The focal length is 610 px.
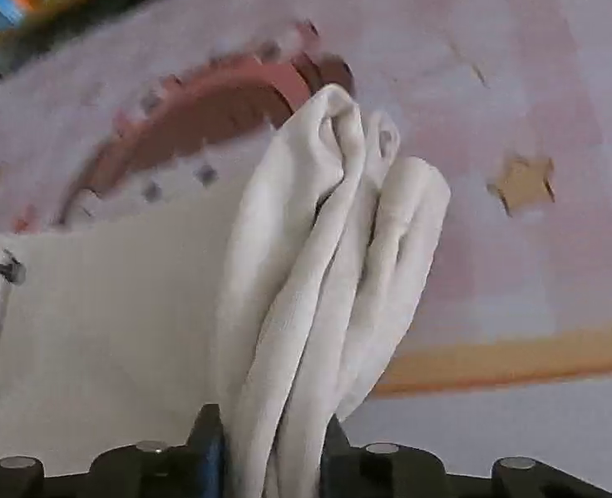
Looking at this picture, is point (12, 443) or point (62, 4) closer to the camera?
point (12, 443)

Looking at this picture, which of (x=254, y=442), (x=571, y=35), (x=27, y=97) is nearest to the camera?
(x=254, y=442)

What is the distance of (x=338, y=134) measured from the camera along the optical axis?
0.463ft

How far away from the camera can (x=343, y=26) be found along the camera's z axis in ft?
1.058

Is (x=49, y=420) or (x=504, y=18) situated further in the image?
(x=504, y=18)

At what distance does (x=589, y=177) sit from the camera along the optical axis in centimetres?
20.4

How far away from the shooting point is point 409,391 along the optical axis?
19.5 cm

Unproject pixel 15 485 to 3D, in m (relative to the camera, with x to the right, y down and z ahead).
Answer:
(-0.039, 0.032, 0.073)

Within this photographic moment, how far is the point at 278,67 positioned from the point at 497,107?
135 millimetres

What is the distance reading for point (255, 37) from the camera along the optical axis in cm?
36.1

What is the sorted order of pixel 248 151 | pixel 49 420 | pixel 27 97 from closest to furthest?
pixel 49 420 < pixel 248 151 < pixel 27 97

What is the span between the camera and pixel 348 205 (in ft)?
0.427

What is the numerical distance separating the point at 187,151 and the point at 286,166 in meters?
0.203

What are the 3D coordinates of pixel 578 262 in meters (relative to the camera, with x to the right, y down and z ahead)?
(0.089, 0.004, 0.190)

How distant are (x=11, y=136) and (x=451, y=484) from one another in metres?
0.493

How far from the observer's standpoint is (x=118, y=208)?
1.084 ft

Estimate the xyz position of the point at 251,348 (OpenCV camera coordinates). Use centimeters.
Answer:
(-1.1, 2.1, 12.8)

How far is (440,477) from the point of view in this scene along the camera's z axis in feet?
0.270

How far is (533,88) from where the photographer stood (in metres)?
0.237

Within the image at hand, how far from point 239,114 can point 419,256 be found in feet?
0.691

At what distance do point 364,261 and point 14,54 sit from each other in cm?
63.2

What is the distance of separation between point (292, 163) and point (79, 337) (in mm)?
117

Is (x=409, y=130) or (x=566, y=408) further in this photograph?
(x=409, y=130)
